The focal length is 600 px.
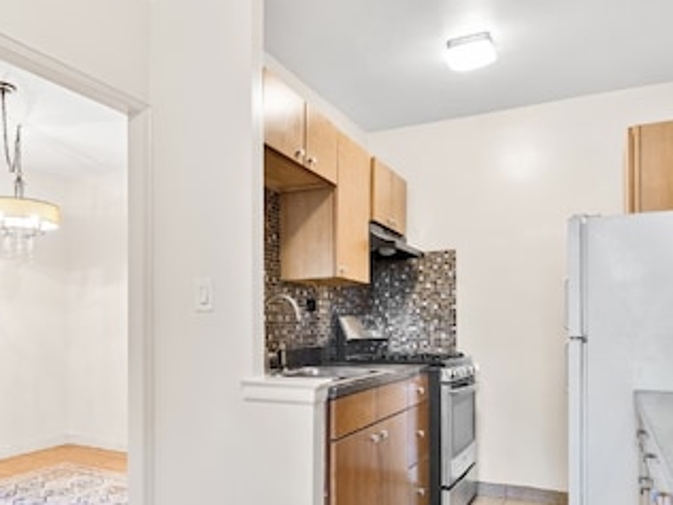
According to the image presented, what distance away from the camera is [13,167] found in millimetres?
4584

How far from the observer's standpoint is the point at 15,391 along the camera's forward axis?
4.70m

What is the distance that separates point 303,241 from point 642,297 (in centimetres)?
153

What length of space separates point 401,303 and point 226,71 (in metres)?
2.30

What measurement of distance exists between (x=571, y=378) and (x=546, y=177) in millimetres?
1848

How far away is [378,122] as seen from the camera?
4268 mm

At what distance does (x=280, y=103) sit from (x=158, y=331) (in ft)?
3.53

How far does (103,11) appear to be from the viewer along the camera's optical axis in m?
2.28

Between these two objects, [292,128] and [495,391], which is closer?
[292,128]

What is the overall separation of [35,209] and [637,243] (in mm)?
3354

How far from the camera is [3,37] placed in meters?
1.85

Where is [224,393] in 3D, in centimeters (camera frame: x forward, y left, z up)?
(218, 43, -54)

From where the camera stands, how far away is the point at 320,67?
3.39m

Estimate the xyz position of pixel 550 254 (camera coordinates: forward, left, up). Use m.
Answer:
(3.89, -1.30, -0.04)

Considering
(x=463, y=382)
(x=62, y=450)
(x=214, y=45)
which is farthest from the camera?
(x=62, y=450)

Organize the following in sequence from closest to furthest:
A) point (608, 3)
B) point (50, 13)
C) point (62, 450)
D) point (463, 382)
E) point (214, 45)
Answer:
point (50, 13)
point (214, 45)
point (608, 3)
point (463, 382)
point (62, 450)

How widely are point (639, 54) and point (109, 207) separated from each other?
160 inches

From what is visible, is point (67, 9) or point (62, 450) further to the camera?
point (62, 450)

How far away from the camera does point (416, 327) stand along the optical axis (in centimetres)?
416

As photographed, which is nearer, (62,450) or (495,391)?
(495,391)

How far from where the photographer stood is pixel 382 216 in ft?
12.1

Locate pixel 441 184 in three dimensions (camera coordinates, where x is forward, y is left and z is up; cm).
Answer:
(423, -68, 44)

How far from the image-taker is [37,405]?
4889 millimetres
